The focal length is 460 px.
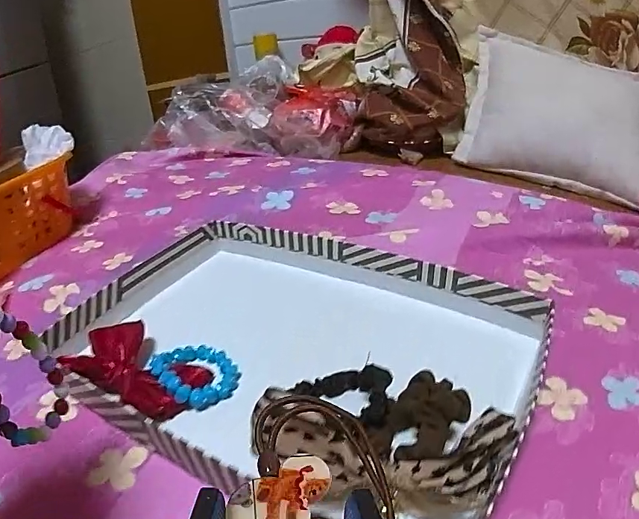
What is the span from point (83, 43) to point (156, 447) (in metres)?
1.714

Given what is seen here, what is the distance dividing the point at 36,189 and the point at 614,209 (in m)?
0.903

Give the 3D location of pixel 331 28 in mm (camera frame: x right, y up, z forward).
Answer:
(43, 610, 1095)

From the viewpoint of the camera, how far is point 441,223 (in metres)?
0.510

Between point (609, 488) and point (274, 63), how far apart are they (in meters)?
1.050

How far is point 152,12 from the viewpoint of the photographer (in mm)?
1262

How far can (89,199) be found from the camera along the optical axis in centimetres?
68.4

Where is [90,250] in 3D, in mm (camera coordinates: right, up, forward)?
(-287, 25, 537)

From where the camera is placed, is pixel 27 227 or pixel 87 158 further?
pixel 87 158

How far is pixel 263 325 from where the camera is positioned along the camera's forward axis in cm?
35.3

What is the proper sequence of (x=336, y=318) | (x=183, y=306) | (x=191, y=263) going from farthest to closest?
1. (x=191, y=263)
2. (x=183, y=306)
3. (x=336, y=318)

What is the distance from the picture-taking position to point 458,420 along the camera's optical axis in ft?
0.816

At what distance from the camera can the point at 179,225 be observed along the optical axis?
56.8cm

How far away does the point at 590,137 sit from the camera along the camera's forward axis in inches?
29.80

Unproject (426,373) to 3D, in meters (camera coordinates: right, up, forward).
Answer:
(0.066, -0.067, 0.271)

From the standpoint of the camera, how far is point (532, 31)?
2.883 feet

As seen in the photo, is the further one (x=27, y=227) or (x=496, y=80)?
(x=496, y=80)

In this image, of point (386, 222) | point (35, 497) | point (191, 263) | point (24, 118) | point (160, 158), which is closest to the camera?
point (35, 497)

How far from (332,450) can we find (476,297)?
188mm

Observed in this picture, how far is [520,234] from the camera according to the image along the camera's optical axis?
0.458 meters

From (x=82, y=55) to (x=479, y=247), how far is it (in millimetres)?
1635

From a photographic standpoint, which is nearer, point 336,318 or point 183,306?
point 336,318
